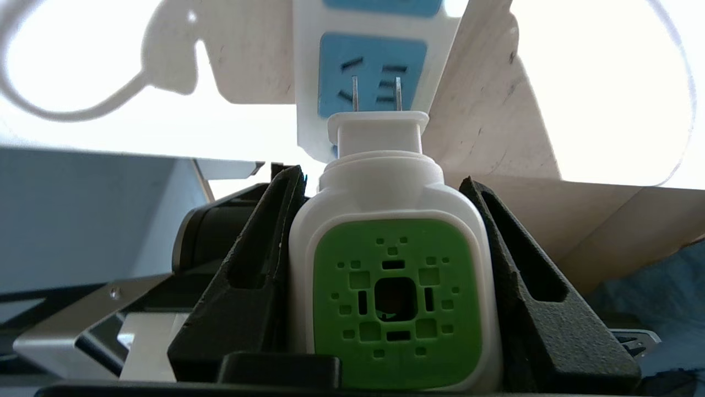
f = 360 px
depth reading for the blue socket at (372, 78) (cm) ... 12.6
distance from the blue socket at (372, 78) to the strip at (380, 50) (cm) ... 1.0
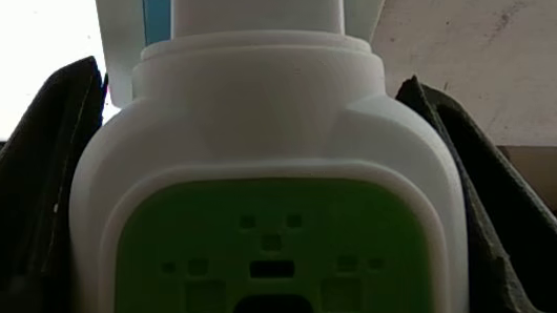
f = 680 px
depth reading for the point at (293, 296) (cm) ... 7.7
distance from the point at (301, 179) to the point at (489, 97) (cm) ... 13.3
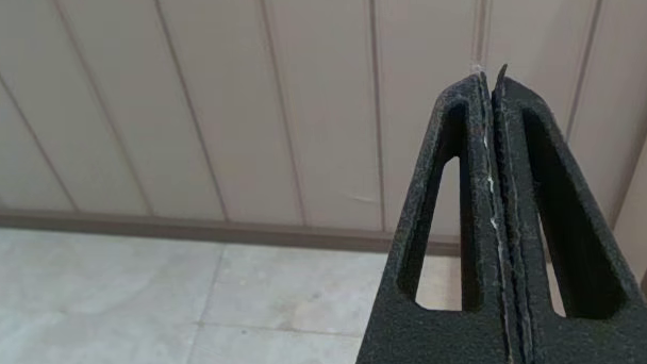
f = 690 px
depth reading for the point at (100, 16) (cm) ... 79.2
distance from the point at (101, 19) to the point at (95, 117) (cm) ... 16.9
